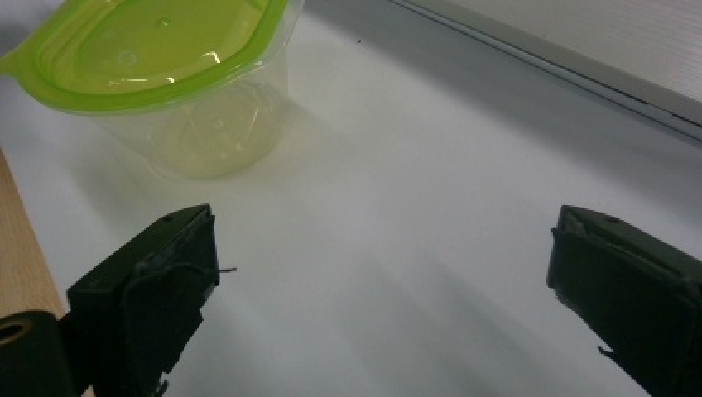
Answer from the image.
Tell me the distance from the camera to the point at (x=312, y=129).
About 184 mm
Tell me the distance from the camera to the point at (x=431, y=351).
About 123 mm
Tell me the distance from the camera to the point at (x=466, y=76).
About 193 mm
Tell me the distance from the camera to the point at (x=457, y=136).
About 172 mm
